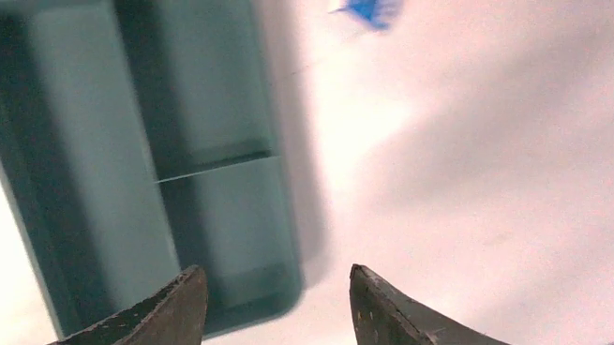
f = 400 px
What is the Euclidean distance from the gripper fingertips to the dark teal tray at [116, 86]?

About 16.7 cm.

